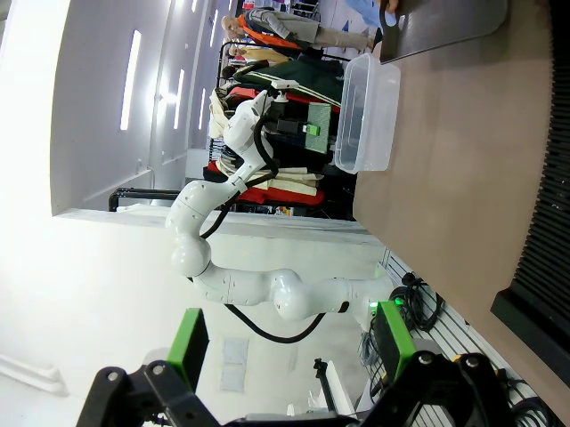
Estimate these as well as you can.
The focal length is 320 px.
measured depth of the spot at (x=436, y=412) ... 25.6 inches
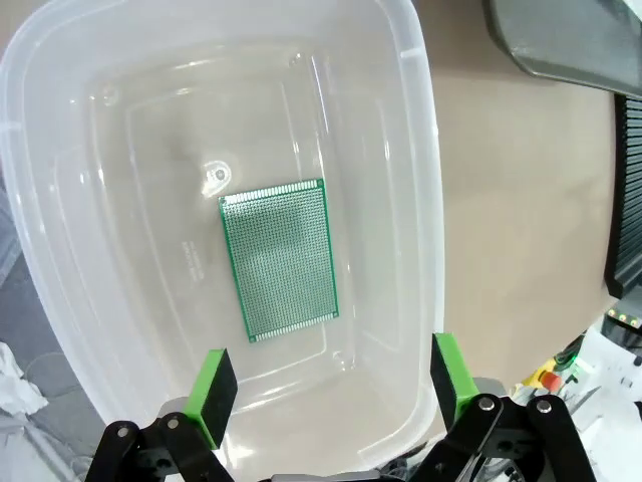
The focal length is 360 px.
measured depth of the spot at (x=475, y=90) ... 12.2 inches
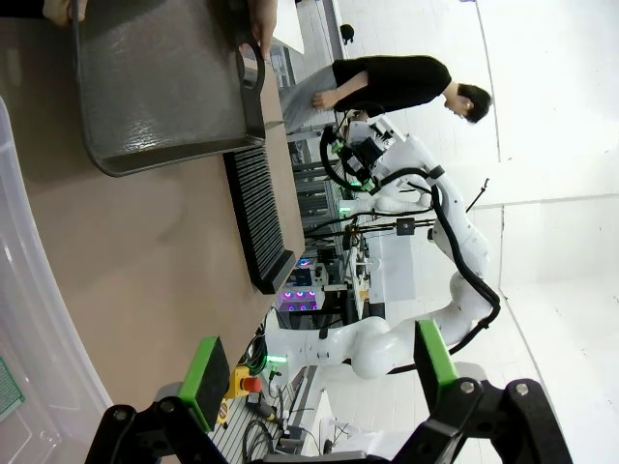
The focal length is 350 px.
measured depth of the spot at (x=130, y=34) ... 12.1 inches
